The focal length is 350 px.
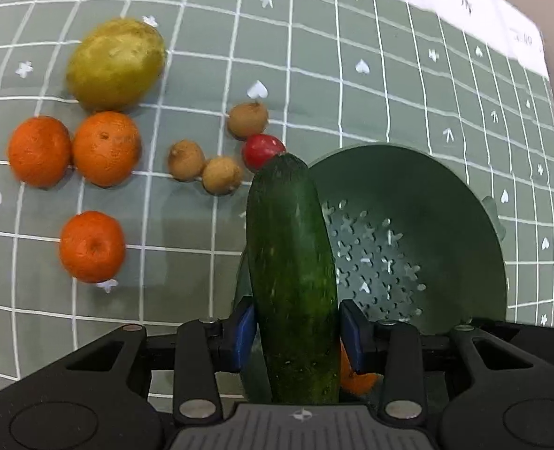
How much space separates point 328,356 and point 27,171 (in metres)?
0.197

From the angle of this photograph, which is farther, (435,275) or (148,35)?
(435,275)

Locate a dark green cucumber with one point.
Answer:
(290,267)

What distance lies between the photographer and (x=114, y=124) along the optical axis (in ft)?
0.625

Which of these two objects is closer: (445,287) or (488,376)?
(488,376)

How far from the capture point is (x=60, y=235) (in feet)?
0.667

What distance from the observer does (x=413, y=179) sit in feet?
0.747

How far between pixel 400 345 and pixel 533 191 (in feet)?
1.324

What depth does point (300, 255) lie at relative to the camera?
0.418ft

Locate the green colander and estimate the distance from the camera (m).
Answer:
(441,210), 0.234 m

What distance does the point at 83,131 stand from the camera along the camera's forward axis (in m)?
0.185

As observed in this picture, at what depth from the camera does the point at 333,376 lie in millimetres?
133

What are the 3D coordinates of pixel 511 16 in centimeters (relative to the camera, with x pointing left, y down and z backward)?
(-38.9, -35.4, -41.1)

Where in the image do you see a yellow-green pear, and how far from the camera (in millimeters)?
(114, 63), 174 millimeters

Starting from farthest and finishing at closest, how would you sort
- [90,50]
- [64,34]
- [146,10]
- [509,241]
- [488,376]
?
[509,241] → [146,10] → [64,34] → [90,50] → [488,376]

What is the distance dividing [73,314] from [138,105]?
0.152 metres

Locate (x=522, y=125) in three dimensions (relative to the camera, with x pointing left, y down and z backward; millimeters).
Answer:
(-322, -133, -366)

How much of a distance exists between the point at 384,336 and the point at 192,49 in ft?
0.808

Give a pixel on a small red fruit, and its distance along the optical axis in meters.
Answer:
[262,149], 0.233 meters

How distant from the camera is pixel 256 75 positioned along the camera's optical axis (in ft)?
0.849

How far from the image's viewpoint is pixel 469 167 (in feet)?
1.044

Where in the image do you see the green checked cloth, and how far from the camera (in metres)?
[347, 27], 0.294 metres
